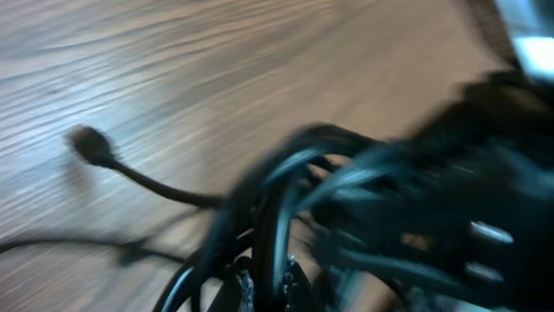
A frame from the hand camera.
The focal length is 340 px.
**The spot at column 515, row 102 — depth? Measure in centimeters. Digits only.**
12.1

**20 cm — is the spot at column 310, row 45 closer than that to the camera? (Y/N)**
N

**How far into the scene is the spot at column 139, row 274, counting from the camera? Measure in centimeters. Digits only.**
24.9

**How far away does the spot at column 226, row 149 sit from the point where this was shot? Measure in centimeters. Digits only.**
30.3

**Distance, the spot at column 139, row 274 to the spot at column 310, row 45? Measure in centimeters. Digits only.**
28.1

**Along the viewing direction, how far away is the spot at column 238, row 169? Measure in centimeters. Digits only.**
30.6

